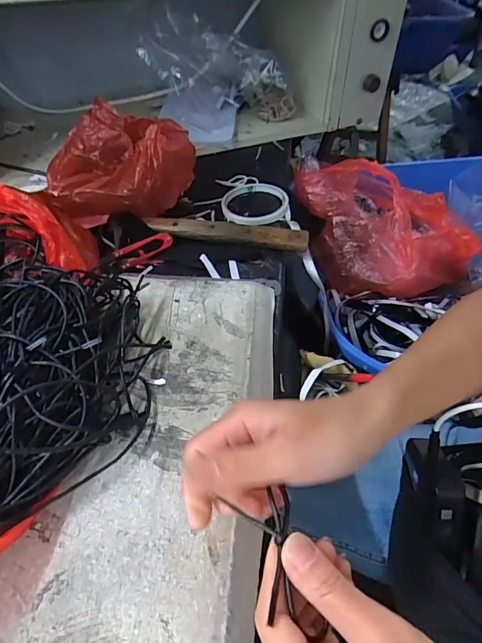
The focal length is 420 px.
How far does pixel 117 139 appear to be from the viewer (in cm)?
56.7

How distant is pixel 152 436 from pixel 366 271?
453 millimetres

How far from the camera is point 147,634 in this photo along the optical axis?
231 mm

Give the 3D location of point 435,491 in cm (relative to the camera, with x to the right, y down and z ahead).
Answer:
(13.7, 12.0, 29.8)

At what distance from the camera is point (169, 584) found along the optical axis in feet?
0.81

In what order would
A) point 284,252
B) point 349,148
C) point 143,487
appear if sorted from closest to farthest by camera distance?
point 143,487 < point 284,252 < point 349,148

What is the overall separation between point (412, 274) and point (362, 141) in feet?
5.07

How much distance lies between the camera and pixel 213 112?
672mm

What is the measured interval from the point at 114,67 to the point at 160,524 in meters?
0.73

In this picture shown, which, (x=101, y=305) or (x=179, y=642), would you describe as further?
(x=101, y=305)

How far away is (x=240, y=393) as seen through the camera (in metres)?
0.33

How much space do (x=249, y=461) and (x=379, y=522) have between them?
261 millimetres

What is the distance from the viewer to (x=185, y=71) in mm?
651

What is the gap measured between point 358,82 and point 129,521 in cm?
67.5

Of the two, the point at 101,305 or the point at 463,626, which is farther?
the point at 101,305

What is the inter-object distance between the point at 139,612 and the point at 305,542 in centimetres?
10.8

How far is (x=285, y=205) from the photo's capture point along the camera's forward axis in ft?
1.76

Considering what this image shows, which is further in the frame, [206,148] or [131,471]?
[206,148]

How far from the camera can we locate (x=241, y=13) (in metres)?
0.61

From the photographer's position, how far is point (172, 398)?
0.33 m

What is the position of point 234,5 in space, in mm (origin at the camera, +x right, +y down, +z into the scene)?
(-9, -430, 573)

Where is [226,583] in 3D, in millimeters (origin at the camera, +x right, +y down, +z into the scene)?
(-8, 154, 248)

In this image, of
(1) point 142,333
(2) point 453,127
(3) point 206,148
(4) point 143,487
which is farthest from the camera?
(2) point 453,127
